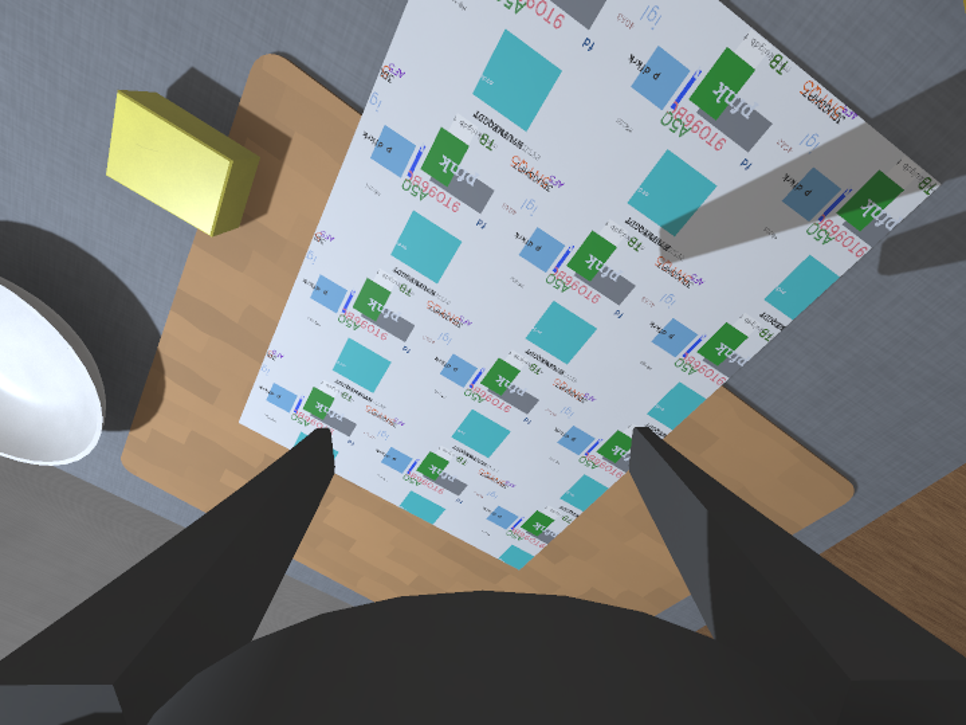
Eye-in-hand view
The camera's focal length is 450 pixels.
The end effector points straight at the sheet of paper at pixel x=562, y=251 after shifting 4cm right and 5cm up.
For pointing at the block, the required shift in the wrist image is up.
The fingertips would draw even with the bowl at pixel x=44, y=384 after a forward move of 15cm.
Expressed in the hand's own frame, the displacement to point x=576, y=263 is 4cm right, 4cm up and 9cm forward.
Point x=349, y=469 sits 18cm from the gripper's fingertips.
Depth-wise, along the approach, the block lies in front of the fingers by 9cm.
The TCP, moving up or down in the tool frame to center on point x=195, y=219, needs to go 6cm up.
